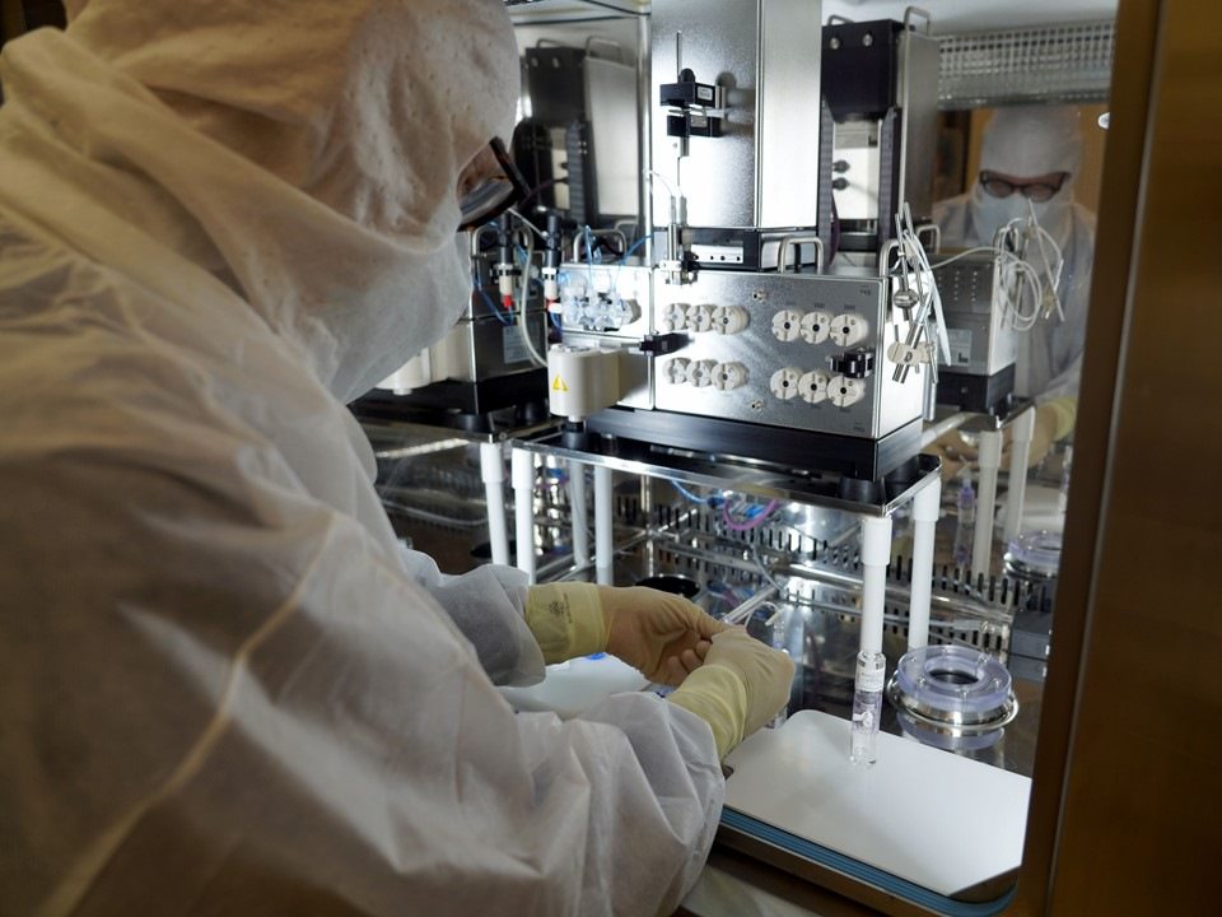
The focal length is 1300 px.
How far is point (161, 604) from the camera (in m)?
0.858
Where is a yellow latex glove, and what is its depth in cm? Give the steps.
Location: (620, 628)
Edge pixels: (526, 610), (709, 643)
Size in pixels = √((709 − 526)² + (643 − 610)²) = 186 px
Physical size ≈ 19.8 cm
Depth = focal length × physical size ÷ size in pixels = 1300 × 19.8 ÷ 186 = 138.4 cm
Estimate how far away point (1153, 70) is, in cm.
85.2
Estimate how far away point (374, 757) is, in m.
0.905
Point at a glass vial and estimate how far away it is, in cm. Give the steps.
Location: (867, 707)
Edge pixels: (862, 766), (871, 652)
Size in pixels = √((871 − 862)² + (766 − 652)²) = 114 px
Physical size ≈ 10.6 cm
Depth = focal length × physical size ÷ size in pixels = 1300 × 10.6 ÷ 114 = 120.9 cm
